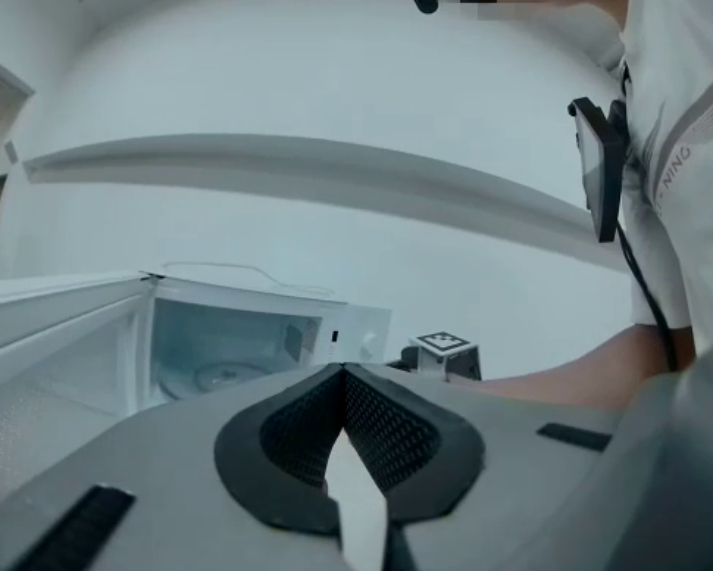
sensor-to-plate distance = 17.0 inches
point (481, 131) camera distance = 24.5 inches
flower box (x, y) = not in view
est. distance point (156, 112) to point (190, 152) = 9.8 inches
